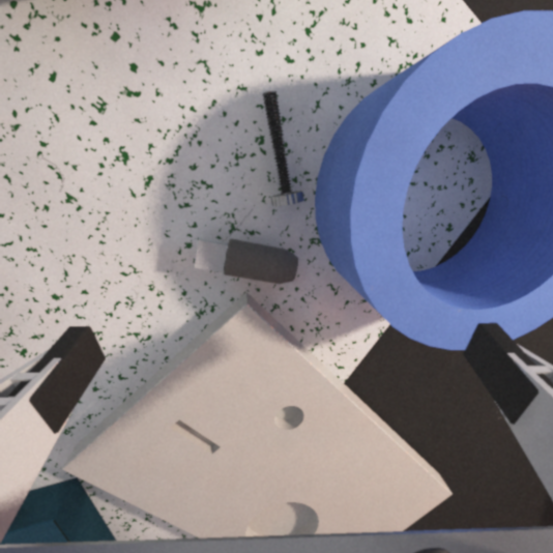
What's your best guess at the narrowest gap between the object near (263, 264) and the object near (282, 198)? roughly 18 millimetres
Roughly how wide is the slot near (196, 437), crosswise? roughly 6 millimetres
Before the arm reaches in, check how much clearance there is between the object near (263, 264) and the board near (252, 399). roughly 10 millimetres
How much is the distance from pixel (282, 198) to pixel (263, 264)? roughly 29 millimetres
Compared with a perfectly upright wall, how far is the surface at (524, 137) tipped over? roughly 0°
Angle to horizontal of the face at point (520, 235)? roughly 90°
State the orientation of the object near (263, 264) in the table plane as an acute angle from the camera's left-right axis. roughly 12°
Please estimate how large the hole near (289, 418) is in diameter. roughly 16 millimetres
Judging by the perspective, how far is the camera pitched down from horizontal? roughly 70°
